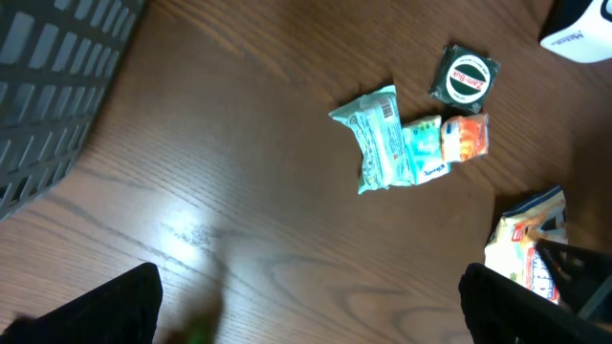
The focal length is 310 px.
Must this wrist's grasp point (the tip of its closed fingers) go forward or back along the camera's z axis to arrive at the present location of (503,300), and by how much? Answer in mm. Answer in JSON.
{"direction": "back", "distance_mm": 19}

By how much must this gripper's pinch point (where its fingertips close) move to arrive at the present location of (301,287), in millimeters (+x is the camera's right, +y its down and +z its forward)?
(-8, 118, 315)

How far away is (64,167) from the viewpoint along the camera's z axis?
0.303 meters

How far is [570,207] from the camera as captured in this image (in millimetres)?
469

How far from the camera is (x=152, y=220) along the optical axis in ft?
1.175

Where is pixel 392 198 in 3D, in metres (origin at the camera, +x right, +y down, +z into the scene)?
(0.111, 0.034, 0.410)

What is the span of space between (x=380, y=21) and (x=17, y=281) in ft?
1.663

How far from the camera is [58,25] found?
0.189m

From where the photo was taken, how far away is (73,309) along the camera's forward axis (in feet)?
0.209

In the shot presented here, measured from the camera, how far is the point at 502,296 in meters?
0.077

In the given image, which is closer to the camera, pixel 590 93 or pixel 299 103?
pixel 299 103

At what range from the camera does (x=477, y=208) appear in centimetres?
43.8

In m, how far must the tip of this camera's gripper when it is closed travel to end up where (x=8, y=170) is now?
0.228

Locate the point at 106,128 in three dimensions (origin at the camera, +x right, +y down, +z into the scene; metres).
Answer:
(-0.217, -0.048, 0.331)

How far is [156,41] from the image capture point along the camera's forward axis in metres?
0.324

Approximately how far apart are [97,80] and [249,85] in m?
0.145

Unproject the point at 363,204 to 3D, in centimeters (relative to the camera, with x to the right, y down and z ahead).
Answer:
(7.2, 4.0, 40.4)

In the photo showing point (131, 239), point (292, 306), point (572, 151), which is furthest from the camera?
point (572, 151)

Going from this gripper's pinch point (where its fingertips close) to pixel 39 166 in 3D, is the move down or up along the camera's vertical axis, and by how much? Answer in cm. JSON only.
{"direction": "up", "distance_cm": 3.9}

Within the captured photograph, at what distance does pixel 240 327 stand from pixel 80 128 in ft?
0.980

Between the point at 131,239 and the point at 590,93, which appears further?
the point at 590,93

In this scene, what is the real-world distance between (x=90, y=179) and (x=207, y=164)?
0.411ft

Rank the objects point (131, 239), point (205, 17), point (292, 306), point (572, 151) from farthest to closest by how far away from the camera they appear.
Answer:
point (572, 151) > point (292, 306) > point (131, 239) > point (205, 17)

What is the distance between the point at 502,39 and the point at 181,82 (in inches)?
15.71

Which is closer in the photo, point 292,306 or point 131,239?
point 131,239

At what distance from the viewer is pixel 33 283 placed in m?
0.347

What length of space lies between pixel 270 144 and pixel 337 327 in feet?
0.892
